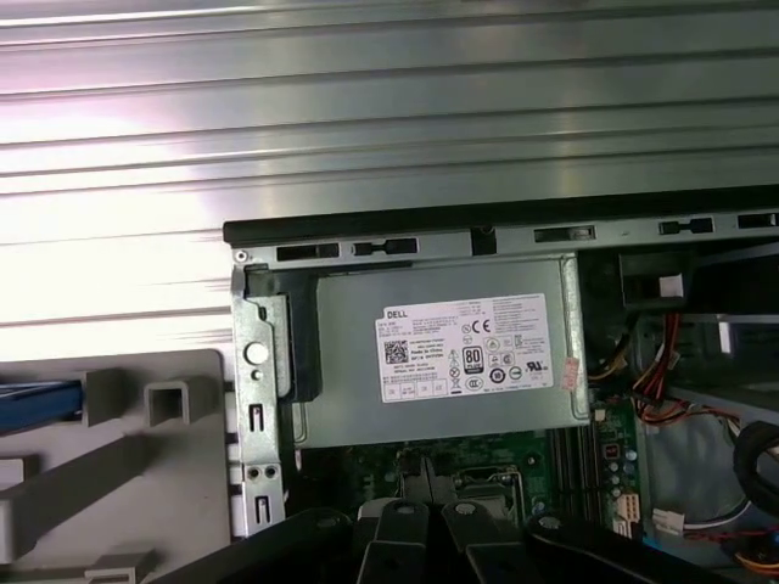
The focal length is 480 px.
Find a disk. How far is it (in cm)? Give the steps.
Location: (37, 403)
Opposite edges: (40, 382), (42, 426)
Size in the image = sqrt((42 - 40)^2 + (426 - 382)^2) = 44 px
Actual size ≈ 2.7 cm
Depth = focal length * actual size / size in the image = 480 * 2.7 / 44 = 29.5 cm
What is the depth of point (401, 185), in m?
0.378
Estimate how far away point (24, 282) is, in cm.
37.3
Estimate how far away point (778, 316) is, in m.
0.242
